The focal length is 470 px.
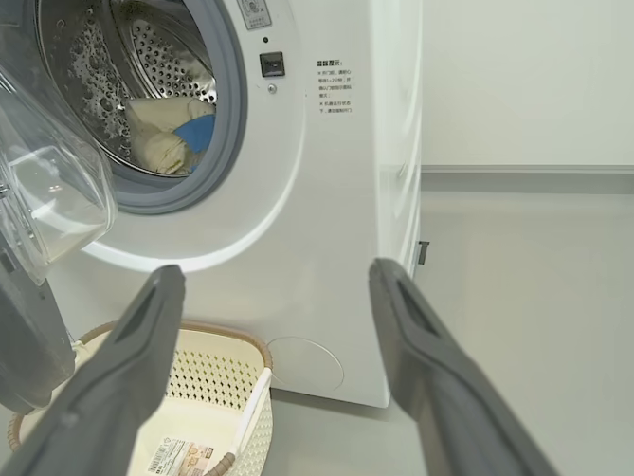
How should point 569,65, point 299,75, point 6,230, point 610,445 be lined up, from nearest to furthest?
point 6,230, point 299,75, point 610,445, point 569,65

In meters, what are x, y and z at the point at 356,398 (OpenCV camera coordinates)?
(0.050, 0.209, 0.626)

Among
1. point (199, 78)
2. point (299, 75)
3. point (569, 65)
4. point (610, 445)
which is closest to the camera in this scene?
point (299, 75)

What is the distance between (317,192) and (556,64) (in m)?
0.73

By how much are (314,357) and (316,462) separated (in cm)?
13.0

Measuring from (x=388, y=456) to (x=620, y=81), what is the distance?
825 millimetres

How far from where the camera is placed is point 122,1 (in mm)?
700

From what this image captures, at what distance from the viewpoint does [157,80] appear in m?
0.74

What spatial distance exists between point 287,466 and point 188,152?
1.413 feet

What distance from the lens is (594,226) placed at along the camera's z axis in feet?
3.18

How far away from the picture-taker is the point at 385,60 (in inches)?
15.62

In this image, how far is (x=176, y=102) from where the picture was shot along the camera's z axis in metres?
0.62

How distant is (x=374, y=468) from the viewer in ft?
1.92

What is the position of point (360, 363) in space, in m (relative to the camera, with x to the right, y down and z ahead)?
(0.051, 0.152, 0.582)

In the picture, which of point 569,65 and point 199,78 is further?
point 569,65

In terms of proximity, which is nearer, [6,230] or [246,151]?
[6,230]

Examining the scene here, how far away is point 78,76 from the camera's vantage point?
64.5 centimetres

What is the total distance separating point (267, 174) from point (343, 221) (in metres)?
0.09

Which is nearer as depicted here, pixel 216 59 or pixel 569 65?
pixel 216 59

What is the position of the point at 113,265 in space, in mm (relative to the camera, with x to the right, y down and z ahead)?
(-275, 36, 609)

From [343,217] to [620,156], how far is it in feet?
2.70

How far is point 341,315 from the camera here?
54.3 centimetres

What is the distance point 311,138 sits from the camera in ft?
1.39
